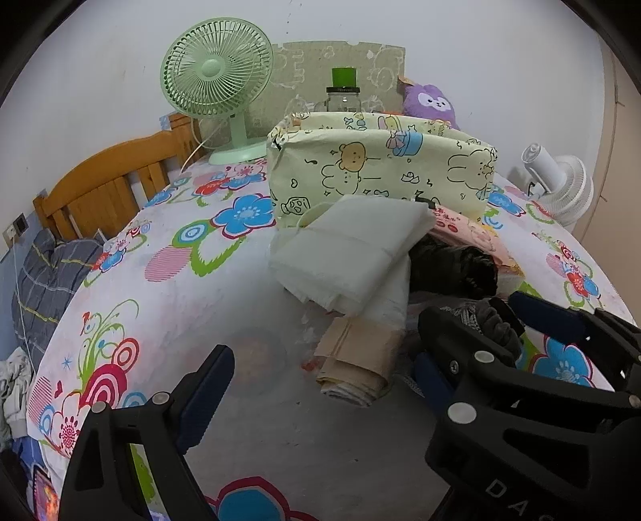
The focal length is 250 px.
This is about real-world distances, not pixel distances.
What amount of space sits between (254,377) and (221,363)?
41 mm

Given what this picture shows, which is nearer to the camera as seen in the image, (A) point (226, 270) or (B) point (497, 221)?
(A) point (226, 270)

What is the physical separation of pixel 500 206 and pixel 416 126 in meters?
0.166

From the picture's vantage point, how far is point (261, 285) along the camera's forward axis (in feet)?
0.597

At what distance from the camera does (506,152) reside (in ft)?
1.912

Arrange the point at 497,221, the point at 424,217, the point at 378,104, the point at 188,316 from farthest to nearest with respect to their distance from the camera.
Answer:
1. the point at 378,104
2. the point at 497,221
3. the point at 188,316
4. the point at 424,217

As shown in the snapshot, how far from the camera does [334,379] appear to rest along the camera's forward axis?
0.095 metres

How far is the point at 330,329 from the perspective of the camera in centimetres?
11.3

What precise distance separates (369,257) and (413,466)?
0.353ft

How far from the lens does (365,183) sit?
177 mm

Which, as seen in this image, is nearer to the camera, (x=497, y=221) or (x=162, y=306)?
(x=162, y=306)

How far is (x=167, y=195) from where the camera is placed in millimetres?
352

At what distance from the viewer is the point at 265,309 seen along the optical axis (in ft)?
0.542

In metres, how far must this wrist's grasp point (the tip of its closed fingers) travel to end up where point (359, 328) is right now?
0.030

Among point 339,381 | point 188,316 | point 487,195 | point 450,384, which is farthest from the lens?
point 487,195

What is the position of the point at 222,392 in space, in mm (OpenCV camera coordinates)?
(-43, 48, 90)

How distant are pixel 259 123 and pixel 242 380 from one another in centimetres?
64.0

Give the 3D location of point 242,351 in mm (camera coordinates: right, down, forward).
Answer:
(-49, 43, 141)

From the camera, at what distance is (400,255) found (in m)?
0.126

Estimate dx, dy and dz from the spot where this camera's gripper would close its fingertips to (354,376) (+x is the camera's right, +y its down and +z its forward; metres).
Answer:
(0.013, 0.004, -0.037)

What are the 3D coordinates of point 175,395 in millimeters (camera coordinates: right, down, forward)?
(-52, 41, 69)

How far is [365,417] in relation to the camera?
111mm

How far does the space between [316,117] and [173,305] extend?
0.860 feet

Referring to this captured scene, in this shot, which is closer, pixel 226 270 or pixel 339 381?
pixel 339 381

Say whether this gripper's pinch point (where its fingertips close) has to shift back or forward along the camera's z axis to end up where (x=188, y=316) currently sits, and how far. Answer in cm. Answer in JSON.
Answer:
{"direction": "forward", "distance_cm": 3.1}

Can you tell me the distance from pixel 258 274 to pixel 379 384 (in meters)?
0.131

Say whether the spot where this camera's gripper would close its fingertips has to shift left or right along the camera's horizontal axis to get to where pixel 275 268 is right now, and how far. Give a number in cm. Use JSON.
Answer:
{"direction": "left", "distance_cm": 2.6}
